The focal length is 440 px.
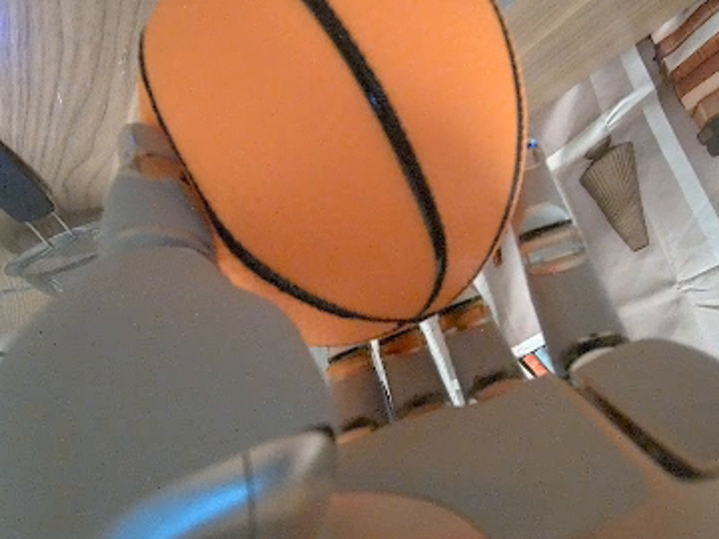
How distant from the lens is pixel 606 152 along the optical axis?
0.560m

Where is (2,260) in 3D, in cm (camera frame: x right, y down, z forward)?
(-39.0, -0.8, 49.2)

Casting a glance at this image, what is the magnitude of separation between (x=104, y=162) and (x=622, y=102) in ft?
1.839

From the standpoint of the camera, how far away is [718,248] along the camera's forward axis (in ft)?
1.570

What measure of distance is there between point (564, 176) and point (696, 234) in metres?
0.170

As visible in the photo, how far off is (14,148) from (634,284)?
645 millimetres

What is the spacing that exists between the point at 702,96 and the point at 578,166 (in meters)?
0.145

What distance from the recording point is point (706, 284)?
0.493 m

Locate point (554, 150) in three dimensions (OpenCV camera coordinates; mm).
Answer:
(268, -148, 617)

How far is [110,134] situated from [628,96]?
1.800 feet

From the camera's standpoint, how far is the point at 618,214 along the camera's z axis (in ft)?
1.834

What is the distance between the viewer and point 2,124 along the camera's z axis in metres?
0.305

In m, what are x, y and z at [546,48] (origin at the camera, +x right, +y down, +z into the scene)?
(0.190, -0.205, 0.462)

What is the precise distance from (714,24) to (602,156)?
0.502ft

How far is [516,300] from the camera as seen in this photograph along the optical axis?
69.5 centimetres

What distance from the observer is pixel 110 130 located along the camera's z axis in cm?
34.8

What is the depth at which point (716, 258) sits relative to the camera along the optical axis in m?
0.481

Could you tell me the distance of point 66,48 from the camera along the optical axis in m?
0.266
